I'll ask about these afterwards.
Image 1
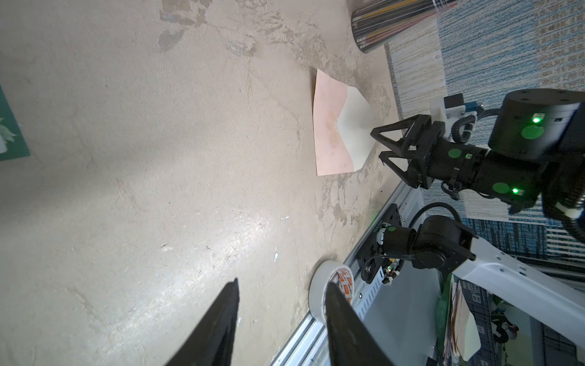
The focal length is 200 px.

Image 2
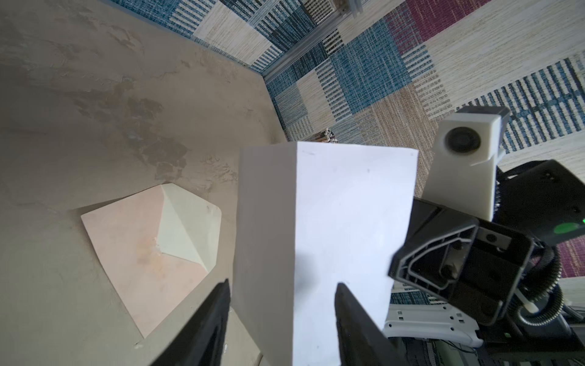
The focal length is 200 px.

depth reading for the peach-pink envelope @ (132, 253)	0.273m.
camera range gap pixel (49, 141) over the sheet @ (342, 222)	0.135m.
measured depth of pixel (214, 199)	0.414m.
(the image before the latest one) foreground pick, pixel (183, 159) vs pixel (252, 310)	Pixel (183, 159).
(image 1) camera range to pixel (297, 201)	0.308m.
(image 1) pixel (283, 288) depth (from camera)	0.284m.
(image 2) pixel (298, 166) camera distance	0.094m.
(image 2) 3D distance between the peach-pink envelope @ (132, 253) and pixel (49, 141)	0.159m.
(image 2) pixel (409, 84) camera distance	0.632m.
